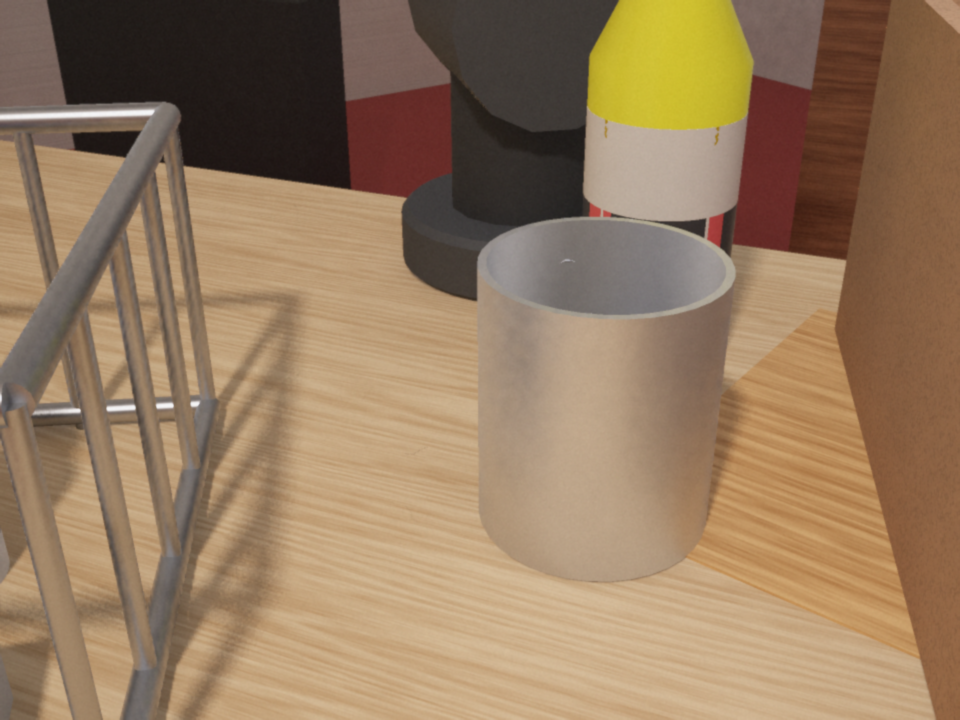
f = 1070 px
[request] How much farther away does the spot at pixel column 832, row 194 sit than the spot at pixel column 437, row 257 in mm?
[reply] around 1380mm
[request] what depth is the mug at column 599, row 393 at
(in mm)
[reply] around 333mm
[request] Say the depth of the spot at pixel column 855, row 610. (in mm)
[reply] around 356mm
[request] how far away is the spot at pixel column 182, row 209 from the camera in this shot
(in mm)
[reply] around 417mm
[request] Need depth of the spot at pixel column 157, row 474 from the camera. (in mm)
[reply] around 349mm
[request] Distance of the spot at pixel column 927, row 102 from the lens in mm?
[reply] around 384mm
